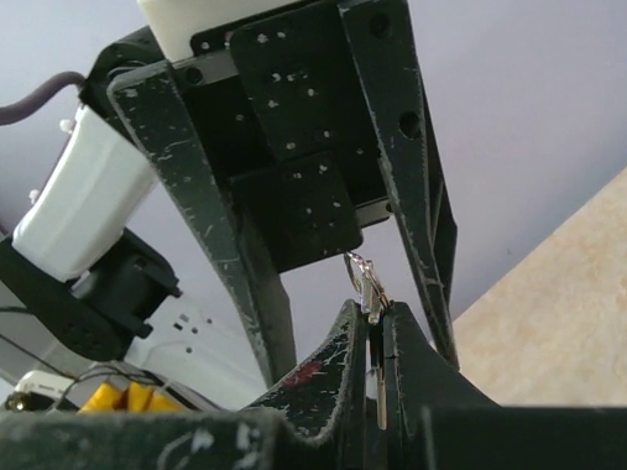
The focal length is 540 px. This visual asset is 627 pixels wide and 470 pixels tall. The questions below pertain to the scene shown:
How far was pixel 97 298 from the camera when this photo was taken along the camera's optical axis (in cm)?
46.5

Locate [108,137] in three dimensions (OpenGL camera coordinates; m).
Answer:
(-0.123, 0.059, -0.347)

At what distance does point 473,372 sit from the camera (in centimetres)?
64.7

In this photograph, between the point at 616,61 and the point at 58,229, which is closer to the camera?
the point at 58,229

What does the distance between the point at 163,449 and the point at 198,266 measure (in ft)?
2.545

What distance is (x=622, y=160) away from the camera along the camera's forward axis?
2.424 feet

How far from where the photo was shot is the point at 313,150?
0.203 m

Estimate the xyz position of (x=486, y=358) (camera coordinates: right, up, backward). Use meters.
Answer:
(0.216, -0.154, -0.644)

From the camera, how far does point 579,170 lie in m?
0.744

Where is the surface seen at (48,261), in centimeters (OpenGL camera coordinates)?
(-19.9, -2.0, -44.2)

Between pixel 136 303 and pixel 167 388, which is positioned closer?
pixel 136 303

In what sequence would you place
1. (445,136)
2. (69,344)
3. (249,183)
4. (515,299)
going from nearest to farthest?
(249,183), (69,344), (515,299), (445,136)

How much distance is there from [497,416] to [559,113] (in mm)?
790

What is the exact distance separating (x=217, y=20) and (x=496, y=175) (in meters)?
0.638

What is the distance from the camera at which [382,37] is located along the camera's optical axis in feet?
0.553

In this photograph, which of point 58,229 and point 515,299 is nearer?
point 58,229

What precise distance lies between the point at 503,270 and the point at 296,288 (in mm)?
319

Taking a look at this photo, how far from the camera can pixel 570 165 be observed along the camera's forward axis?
2.433 feet

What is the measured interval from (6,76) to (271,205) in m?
0.642

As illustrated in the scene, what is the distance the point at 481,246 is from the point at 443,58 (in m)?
0.278

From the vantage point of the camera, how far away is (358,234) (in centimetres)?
22.4

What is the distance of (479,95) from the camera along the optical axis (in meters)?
0.716

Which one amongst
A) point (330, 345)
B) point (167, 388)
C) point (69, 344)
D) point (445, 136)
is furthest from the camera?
point (167, 388)
